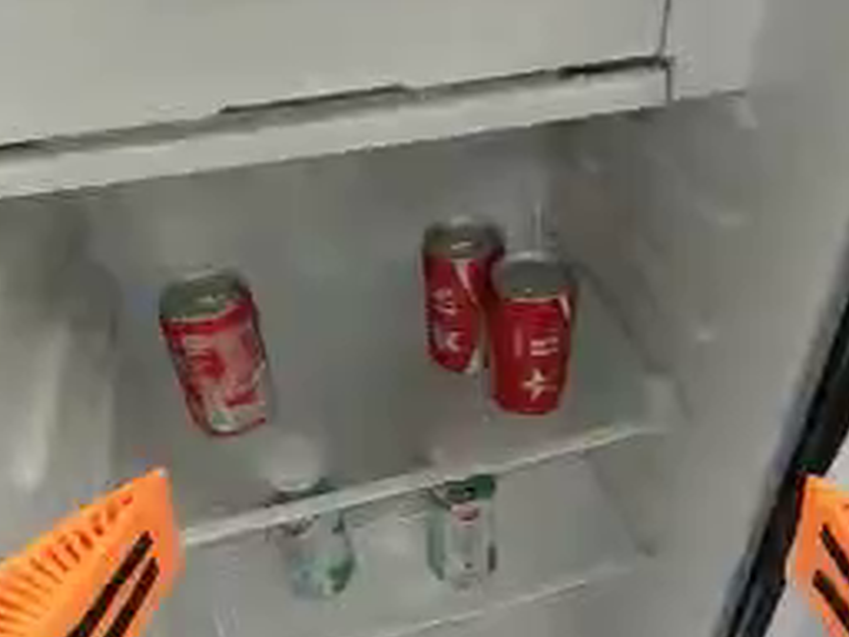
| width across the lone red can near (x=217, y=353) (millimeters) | 59 |
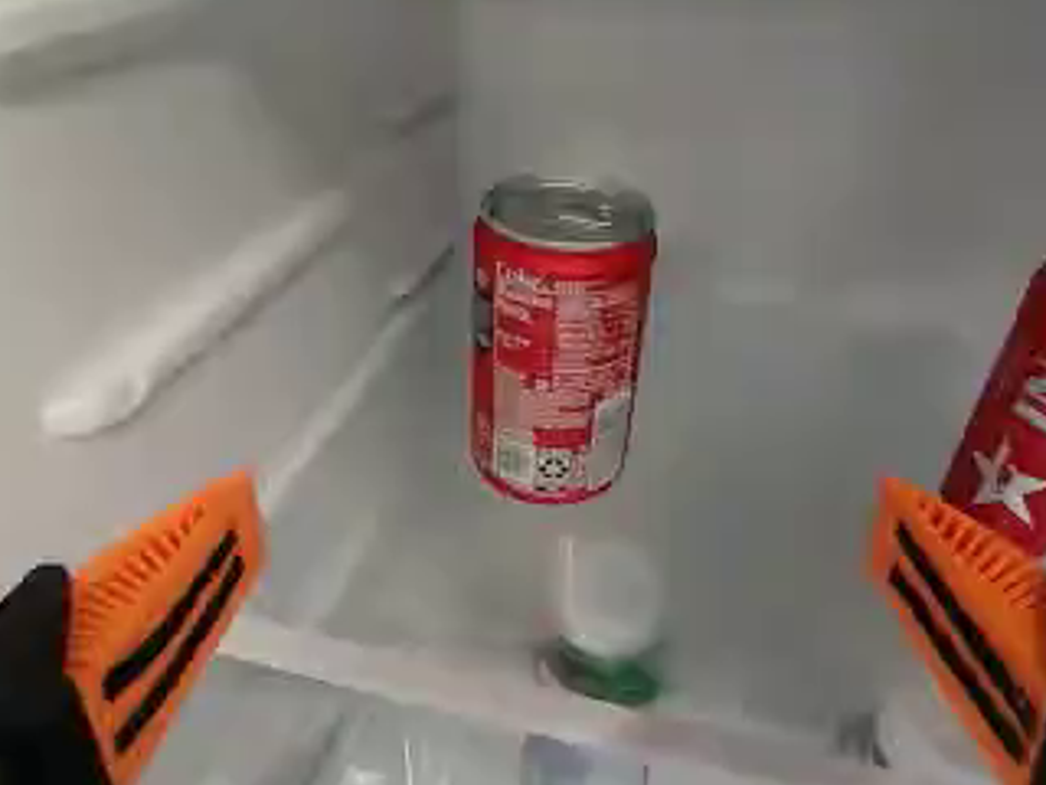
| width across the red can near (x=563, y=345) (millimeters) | 56 |
